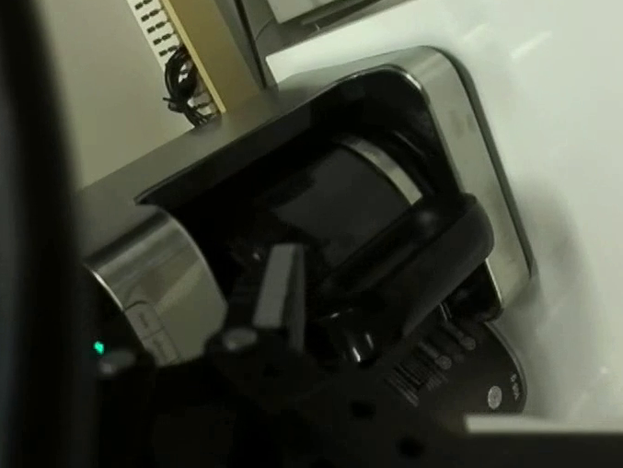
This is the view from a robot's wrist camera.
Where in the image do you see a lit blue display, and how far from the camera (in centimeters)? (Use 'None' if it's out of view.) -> None
More than 20 cm between the camera and the spot at pixel [601, 186]? Yes or no? -> Yes.
How far away does the dark carafe located at [344, 205] sit from the point where this was shot (centimeters)? Digits only. (Use 'None' if it's out of view.) -> 41.6
Depth to the spot at pixel [126, 134], please. In centimeters, please. Digits only. -> 71.7
